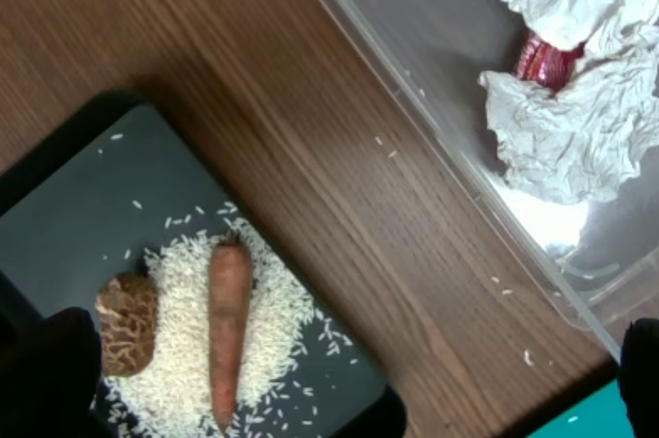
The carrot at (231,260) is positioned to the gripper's left.
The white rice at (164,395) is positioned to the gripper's left.
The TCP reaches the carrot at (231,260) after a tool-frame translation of 77 mm left, 132 mm down and 193 mm forward.
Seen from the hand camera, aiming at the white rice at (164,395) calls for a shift down.
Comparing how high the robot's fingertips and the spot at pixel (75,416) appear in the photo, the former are higher.
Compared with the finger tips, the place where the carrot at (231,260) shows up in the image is higher.
